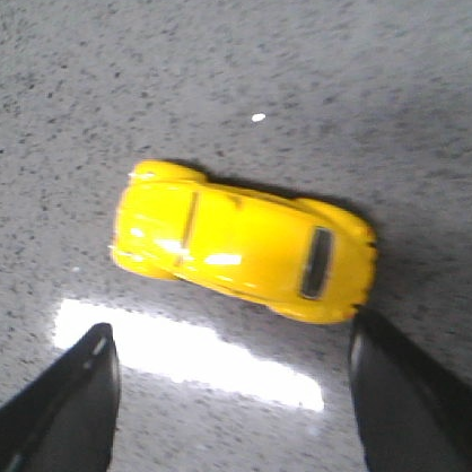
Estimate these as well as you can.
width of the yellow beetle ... 4.0cm
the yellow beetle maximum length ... 10.5cm
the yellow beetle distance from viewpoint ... 20.0cm
